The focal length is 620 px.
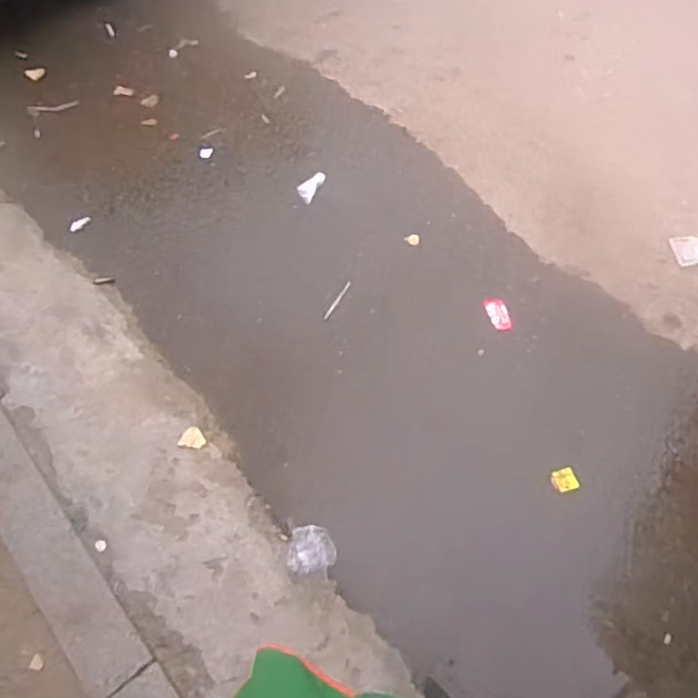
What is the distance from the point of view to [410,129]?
2428 millimetres

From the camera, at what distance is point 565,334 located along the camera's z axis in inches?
75.01

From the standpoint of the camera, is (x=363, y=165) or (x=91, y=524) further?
(x=363, y=165)

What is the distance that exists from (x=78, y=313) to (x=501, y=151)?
161.4cm

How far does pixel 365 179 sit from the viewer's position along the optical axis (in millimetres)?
2300

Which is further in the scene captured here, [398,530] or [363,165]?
[363,165]

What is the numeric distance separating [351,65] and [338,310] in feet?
4.091

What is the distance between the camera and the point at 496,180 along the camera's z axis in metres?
2.272

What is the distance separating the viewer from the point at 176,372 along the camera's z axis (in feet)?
6.049

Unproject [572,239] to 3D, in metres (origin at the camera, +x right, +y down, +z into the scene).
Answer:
(0.755, -0.371, 2.123)

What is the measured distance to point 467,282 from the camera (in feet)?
6.616

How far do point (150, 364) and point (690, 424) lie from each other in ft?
5.037

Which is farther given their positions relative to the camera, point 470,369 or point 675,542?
point 470,369

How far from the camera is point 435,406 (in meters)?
1.779

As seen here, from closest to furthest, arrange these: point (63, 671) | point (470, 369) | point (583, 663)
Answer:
point (63, 671)
point (583, 663)
point (470, 369)

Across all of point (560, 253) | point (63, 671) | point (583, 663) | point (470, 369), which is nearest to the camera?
point (63, 671)

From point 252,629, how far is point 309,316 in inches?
37.06

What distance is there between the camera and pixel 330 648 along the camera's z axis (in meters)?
1.408

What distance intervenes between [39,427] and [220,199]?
3.405ft

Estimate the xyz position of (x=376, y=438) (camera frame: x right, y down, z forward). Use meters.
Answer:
(0.077, 0.247, 1.741)

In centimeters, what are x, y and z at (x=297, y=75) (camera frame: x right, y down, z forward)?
(-21.5, -114.5, 258.9)

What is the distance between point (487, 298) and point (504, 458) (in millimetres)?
534

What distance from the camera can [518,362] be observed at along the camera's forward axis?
73.12 inches
